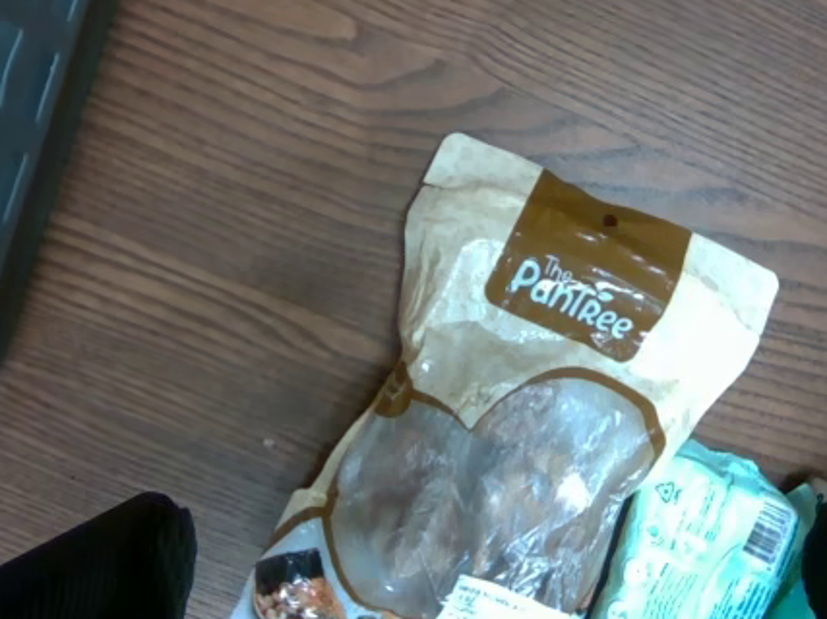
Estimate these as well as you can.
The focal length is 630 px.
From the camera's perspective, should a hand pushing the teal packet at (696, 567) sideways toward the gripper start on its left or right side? right
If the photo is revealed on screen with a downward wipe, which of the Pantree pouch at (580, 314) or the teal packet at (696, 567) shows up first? the Pantree pouch
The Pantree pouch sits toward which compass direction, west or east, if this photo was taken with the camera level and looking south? west
